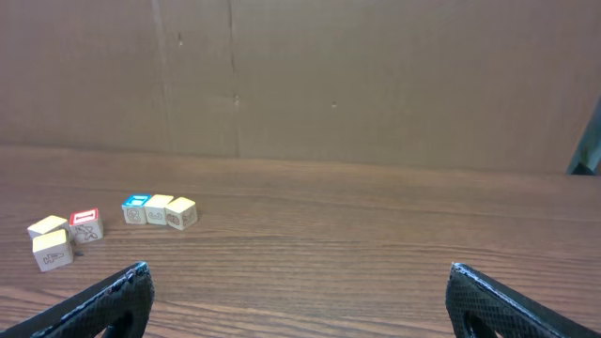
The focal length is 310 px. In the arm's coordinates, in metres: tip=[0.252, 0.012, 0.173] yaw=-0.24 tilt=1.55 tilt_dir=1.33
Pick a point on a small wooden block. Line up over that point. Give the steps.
Small wooden block: at (53, 252)
Where the gripper would land: below the picture
Gap right in the picture ≈ -0.274 m
Gap up in the picture ≈ 0.192 m
Picture right, in the arm's axes = (cos(yaw), sin(yaw)) = (cos(-0.24), sin(-0.24)) = (0.971, -0.238)
Picture up, in the arm's axes = (-sin(yaw), cos(yaw)) = (0.238, 0.971)
Move = gap right × picture right + gap up × picture up = -0.274 × (0.971, -0.238) + 0.192 × (0.238, 0.971) = (-0.220, 0.252) m
New position = tip + move = (0.252, 0.012) + (-0.220, 0.252) = (0.032, 0.264) m
Distance to move = √((-0.220)² + 0.252²) = 0.335 m
Lined up to begin with (within 0.02 m)? 0.335 ≥ 0.02, so no
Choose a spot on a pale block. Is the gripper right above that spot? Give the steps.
Pale block: at (86, 228)
Where the gripper would land: below the picture
Gap right in the picture ≈ -0.267 m
Gap up in the picture ≈ 0.240 m
Picture right, in the arm's axes = (cos(yaw), sin(yaw)) = (cos(-0.24), sin(-0.24)) = (0.971, -0.238)
Picture up, in the arm's axes = (-sin(yaw), cos(yaw)) = (0.238, 0.971)
Move = gap right × picture right + gap up × picture up = -0.267 × (0.971, -0.238) + 0.240 × (0.238, 0.971) = (-0.202, 0.297) m
New position = tip + move = (0.252, 0.012) + (-0.202, 0.297) = (0.050, 0.309) m
Distance to move = √((-0.202)² + 0.297²) = 0.359 m
Lined up (within 0.02 m)? 0.359 ≥ 0.02, so no
